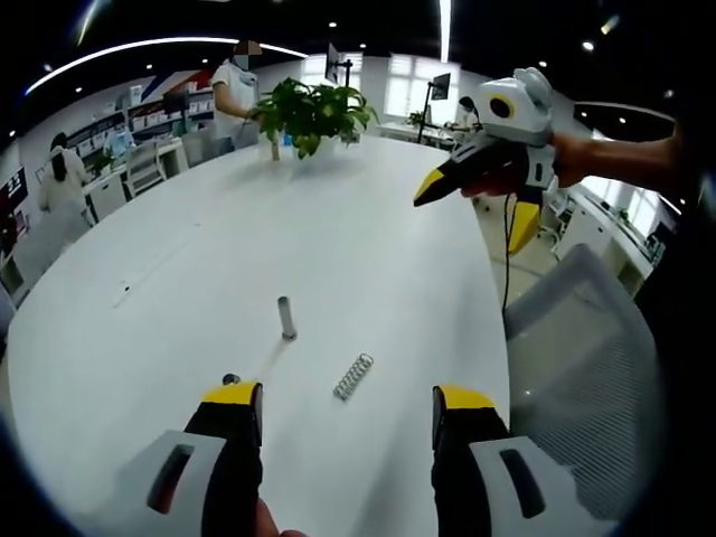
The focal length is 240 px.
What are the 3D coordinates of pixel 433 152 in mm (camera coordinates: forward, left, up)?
(1311, -521, 819)

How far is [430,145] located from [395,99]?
2.938m

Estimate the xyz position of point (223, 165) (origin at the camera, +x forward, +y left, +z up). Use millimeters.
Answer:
(820, 557, 491)

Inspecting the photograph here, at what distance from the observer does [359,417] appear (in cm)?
18.8

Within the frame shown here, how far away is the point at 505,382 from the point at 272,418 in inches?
9.94

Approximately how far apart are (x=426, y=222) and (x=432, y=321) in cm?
28.3

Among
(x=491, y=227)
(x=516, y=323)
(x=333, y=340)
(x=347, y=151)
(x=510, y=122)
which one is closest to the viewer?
(x=510, y=122)

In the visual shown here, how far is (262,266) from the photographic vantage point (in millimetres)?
336

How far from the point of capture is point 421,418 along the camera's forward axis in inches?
7.42

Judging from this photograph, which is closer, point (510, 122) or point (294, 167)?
point (510, 122)

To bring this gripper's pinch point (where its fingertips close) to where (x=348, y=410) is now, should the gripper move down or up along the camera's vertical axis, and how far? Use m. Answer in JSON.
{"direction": "down", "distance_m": 0.061}

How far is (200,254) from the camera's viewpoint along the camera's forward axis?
349mm

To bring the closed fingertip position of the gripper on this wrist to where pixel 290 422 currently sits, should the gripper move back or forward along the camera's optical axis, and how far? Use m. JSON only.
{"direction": "forward", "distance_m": 0.063}

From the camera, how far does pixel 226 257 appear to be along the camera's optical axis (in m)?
0.345

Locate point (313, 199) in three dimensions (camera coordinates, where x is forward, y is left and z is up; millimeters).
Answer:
(533, 93, 188)

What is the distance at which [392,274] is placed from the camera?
1.127 ft

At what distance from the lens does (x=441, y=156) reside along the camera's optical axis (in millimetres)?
1260

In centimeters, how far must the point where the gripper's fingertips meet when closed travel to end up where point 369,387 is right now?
10.8

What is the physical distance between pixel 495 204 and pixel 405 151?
105.13 inches

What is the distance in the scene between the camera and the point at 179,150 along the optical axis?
1.999 m

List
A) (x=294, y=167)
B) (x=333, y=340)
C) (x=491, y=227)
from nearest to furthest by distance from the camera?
(x=333, y=340) < (x=294, y=167) < (x=491, y=227)

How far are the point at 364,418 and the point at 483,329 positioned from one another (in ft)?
0.639

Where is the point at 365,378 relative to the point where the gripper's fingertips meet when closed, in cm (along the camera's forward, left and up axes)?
(10.4, -0.9, -4.0)

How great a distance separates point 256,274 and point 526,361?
39.8cm

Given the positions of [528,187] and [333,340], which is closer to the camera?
[528,187]

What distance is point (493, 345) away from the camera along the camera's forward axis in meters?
0.255

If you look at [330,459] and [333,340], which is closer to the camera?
[330,459]
